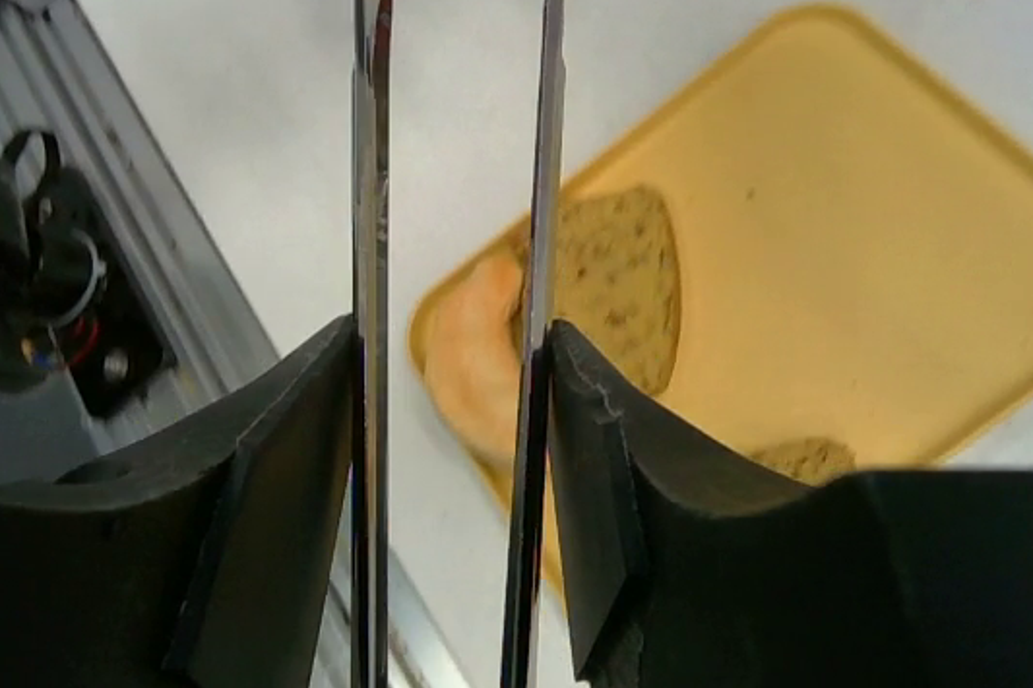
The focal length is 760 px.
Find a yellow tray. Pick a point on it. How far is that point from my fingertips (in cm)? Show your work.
Where the fingertips would meet: at (452, 334), depth ≈ 14.9 cm
Yellow tray: at (892, 272), depth ≈ 36.7 cm
Forward = object depth - fingertip depth = 36.7 - 14.9 = 21.8 cm
Right of the fingertips ≈ 20.5 cm
Down from the fingertips ≈ -0.6 cm
Distance = √(forward² + right² + down²) = √(21.8² + 20.5² + (-0.6)²) = 29.9 cm
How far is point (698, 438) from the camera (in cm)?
8.8
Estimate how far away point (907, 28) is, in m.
0.400
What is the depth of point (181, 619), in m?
0.063
